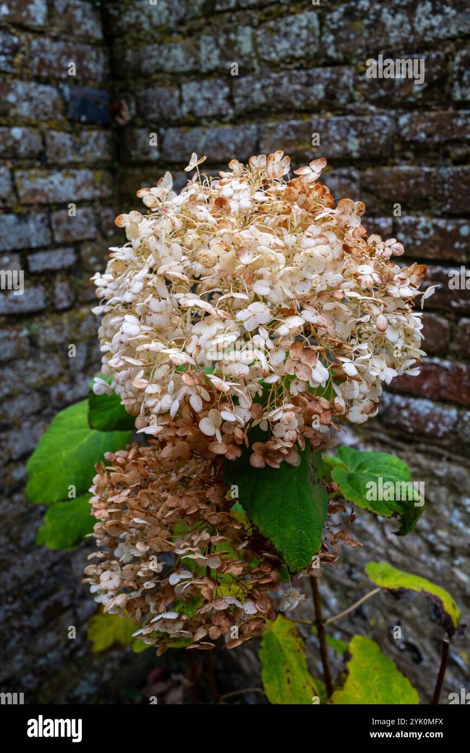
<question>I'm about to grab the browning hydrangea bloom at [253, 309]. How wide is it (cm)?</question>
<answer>24.4</answer>
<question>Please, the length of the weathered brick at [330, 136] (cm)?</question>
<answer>17.8</answer>
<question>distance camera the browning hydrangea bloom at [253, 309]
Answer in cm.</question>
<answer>49.7</answer>
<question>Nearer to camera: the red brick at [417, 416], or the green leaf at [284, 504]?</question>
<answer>green leaf</answer>
